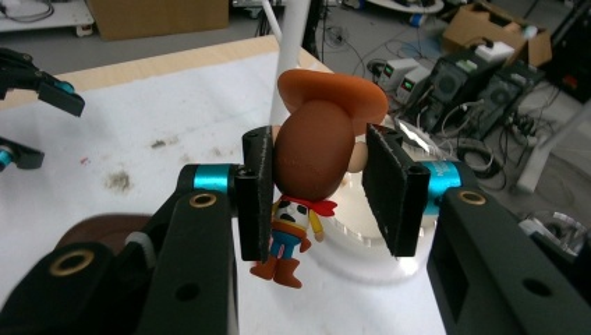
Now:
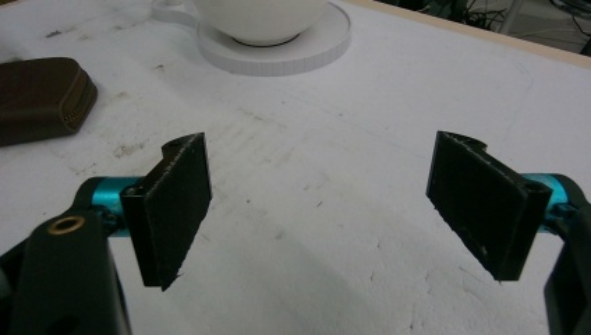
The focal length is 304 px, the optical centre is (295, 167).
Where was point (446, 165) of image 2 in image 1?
on the gripper
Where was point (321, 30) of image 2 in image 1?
hidden
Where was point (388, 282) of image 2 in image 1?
out of view
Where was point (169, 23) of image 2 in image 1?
hidden
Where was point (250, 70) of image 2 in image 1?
[338, 274]
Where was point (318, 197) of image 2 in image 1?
out of view
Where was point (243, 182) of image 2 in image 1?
out of view
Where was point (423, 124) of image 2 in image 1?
out of view
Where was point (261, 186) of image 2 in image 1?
out of view
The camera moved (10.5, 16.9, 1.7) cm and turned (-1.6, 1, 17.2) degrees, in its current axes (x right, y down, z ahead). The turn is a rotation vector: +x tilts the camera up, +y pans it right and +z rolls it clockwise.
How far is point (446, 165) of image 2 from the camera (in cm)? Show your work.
Match in image 1: it moves with the camera, so can't triangulate
Depth ≈ 10.0 cm
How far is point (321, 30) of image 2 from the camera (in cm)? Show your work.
Match in image 1: hidden, so can't triangulate
Depth ≈ 31.3 cm
